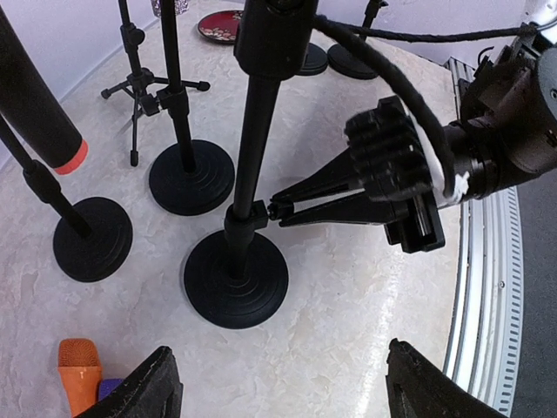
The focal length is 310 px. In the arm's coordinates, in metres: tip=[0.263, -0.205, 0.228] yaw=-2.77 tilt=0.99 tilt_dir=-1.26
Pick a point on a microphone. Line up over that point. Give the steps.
Microphone: at (30, 106)
Where the gripper would land: (263, 370)
Error right in the image ≈ -0.150 m
Error up in the image ≈ 0.117 m
Image right, in the arm's axes = (cos(yaw), sin(yaw)) = (cos(-2.77), sin(-2.77)) = (-0.932, -0.363)
Image up, in the arm's axes = (-sin(yaw), cos(yaw)) = (0.363, -0.932)
Move = error right · image right + error up · image up = -0.150 · (-0.932, -0.363) + 0.117 · (0.363, -0.932) = (0.182, -0.055) m
Goal = tip + move = (0.263, -0.205) + (0.182, -0.055) = (0.445, -0.260) m
Length of the move = √(0.182² + (-0.055)²) = 0.190 m
Lined up already (within 0.02 m)? 0.190 ≥ 0.02, so no
